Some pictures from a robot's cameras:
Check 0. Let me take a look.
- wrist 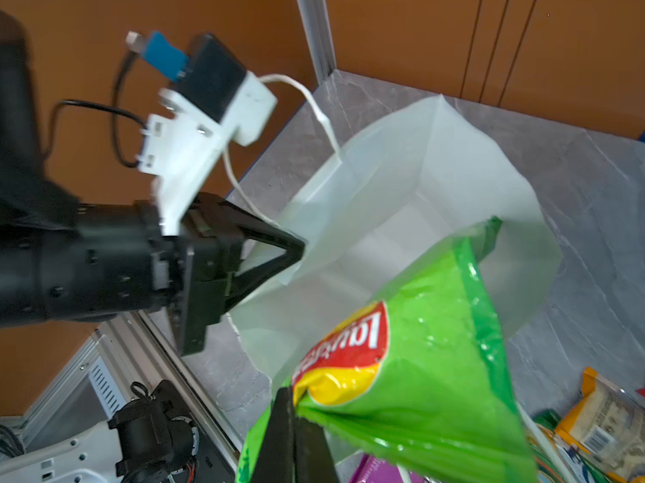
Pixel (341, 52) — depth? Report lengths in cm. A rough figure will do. 71
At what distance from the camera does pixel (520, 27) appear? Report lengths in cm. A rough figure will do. 48
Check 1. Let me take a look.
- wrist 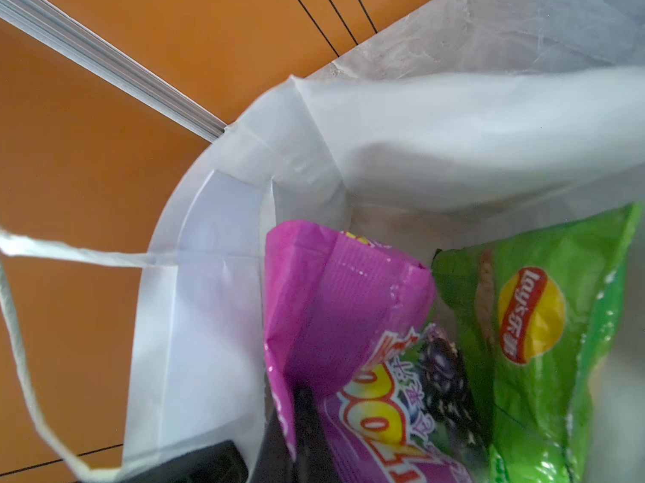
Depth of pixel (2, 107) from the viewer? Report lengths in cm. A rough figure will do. 38
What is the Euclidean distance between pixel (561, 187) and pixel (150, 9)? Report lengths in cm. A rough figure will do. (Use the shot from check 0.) 69
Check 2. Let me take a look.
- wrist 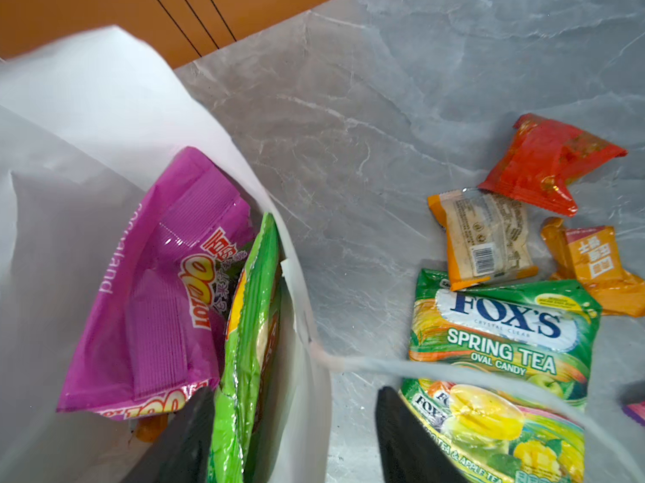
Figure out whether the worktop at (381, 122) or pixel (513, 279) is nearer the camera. pixel (513, 279)
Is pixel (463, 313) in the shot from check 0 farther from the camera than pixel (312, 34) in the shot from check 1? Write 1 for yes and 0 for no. 0
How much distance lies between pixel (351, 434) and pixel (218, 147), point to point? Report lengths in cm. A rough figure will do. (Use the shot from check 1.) 11
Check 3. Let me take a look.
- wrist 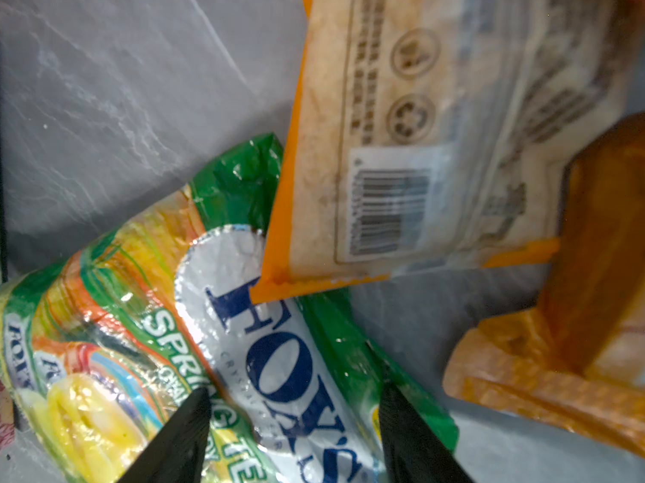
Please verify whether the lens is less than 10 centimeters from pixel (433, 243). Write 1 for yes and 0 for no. 1
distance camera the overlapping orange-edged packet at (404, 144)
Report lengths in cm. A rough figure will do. 6
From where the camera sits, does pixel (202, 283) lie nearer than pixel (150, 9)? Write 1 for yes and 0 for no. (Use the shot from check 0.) 1
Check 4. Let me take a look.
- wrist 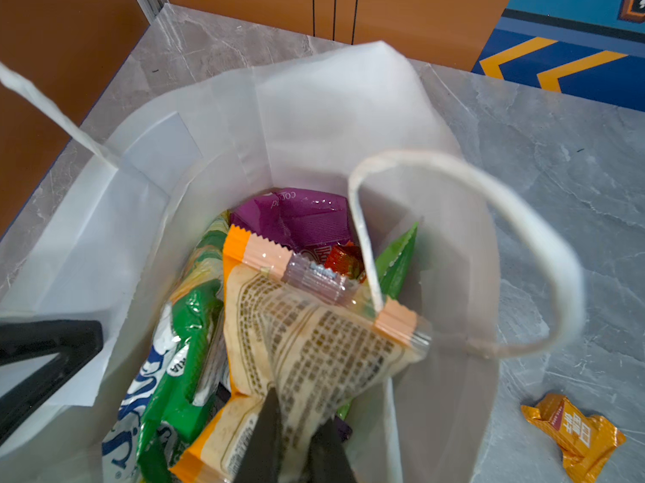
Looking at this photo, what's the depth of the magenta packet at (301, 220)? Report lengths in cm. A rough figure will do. 25
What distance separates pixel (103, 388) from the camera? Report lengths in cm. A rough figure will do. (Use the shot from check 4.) 13
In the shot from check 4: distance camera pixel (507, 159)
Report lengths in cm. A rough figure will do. 43
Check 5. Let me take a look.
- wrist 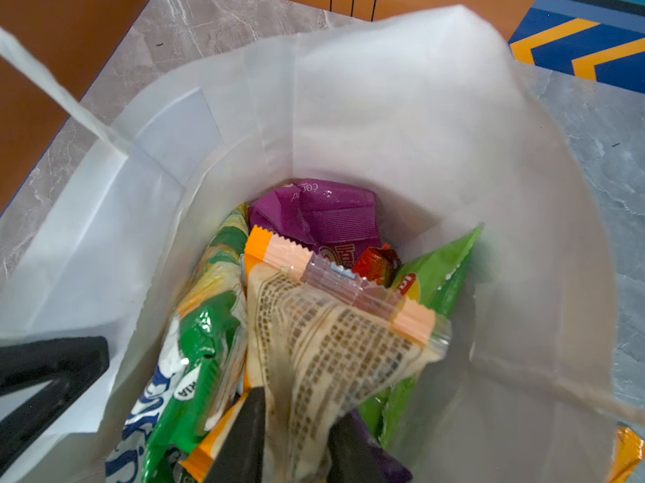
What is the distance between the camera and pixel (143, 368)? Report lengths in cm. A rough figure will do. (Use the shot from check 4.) 12
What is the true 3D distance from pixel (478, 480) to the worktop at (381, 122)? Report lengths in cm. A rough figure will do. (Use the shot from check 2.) 33
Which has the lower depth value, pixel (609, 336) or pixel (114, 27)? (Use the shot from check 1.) pixel (609, 336)
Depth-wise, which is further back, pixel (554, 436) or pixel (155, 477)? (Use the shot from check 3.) pixel (554, 436)
